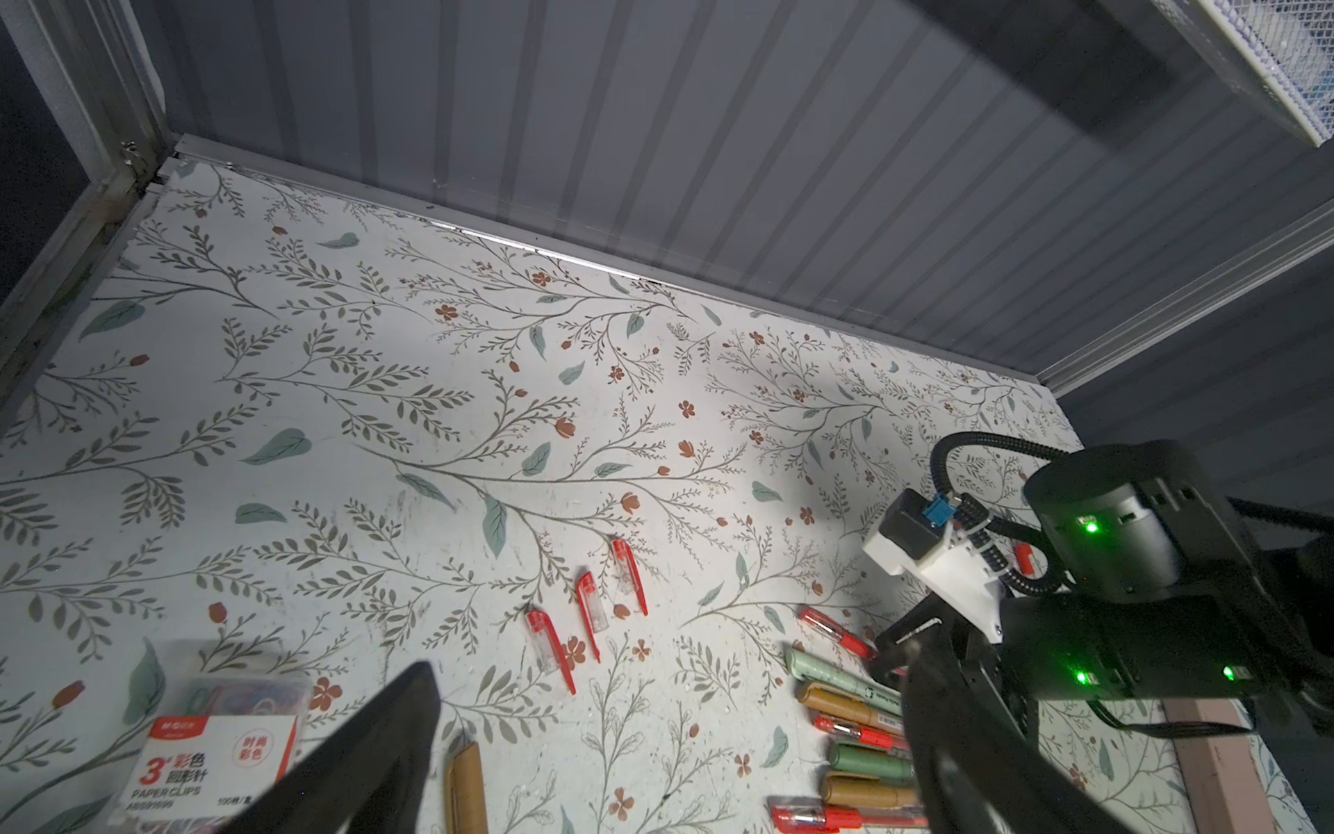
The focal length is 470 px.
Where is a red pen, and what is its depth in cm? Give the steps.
Position in the image: (817, 620)
Opposite edges: (803, 611), (874, 657)
Span in pixels = sqrt((874 - 803)**2 + (657 - 611)**2) = 85 px
Real span ~ 6.8 cm
Depth = focal length * real span / span in pixels = 470 * 6.8 / 85 = 37.6 cm
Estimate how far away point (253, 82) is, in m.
0.352
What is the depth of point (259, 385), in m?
0.288
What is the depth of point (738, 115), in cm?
41.3
